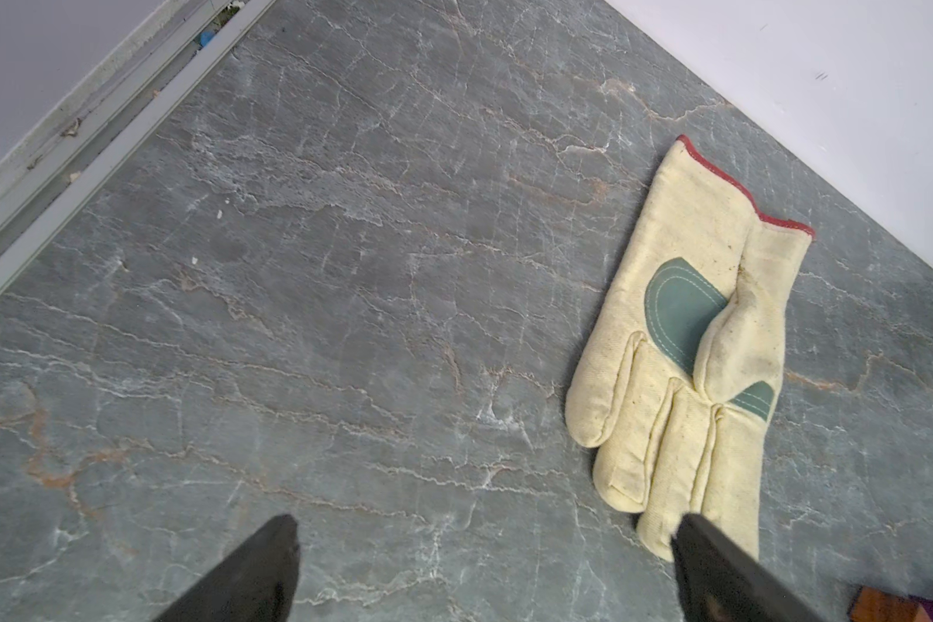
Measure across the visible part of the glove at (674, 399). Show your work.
Real size ≈ 24.8 cm
Edges: (649, 549), (715, 167)
Size in pixels = √((715 - 649)² + (549 - 167)²) = 388 px
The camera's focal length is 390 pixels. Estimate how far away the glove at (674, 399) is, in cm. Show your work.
Distance = focal length · real size / size in pixels = 390 · 24.8 / 388 = 24.9 cm
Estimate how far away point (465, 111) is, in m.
0.250
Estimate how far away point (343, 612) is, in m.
0.171
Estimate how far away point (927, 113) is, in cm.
31.8
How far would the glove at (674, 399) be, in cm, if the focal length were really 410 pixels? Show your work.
Distance = focal length · real size / size in pixels = 410 · 24.8 / 388 = 26.2 cm
